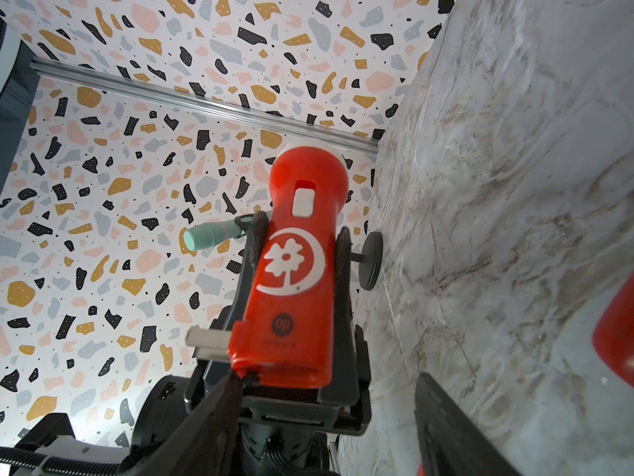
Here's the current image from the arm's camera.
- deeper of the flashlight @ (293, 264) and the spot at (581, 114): The spot at (581, 114)
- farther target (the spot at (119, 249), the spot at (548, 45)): The spot at (119, 249)
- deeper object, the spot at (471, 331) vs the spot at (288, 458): The spot at (471, 331)
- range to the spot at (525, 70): 20.9 cm
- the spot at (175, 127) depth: 76.1 cm
